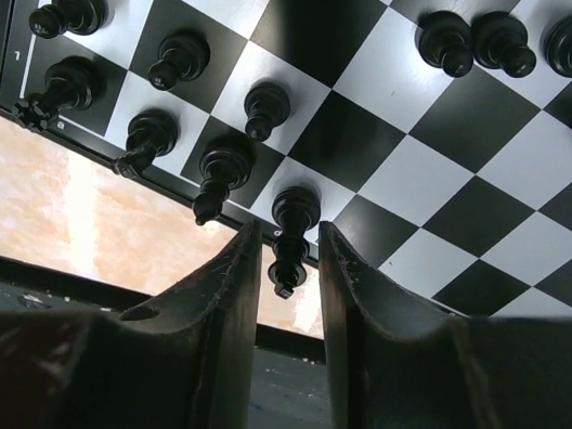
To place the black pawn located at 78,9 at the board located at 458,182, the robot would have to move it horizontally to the right in the image.
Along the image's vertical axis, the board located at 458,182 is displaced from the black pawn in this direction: down.
